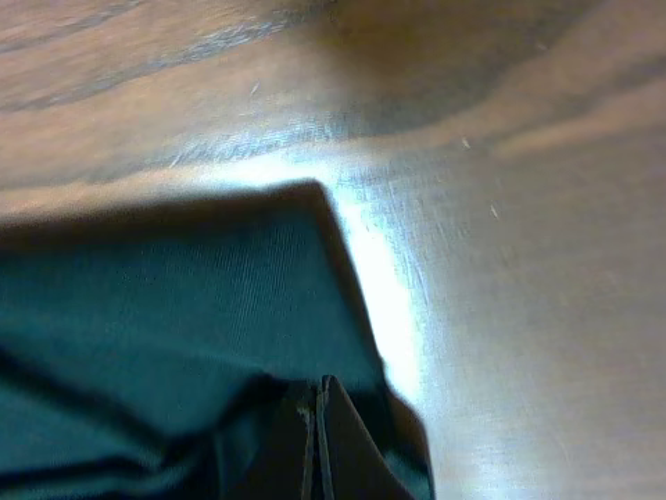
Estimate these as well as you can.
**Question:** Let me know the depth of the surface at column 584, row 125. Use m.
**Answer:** 0.129 m

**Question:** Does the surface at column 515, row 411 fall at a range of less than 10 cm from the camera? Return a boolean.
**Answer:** False

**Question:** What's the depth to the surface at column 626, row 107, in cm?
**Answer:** 12.6 cm

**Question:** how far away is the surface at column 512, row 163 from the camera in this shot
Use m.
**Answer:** 0.135 m

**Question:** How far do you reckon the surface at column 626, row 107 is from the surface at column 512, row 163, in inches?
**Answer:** 1.3 in

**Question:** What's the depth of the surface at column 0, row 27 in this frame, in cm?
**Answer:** 12.2 cm

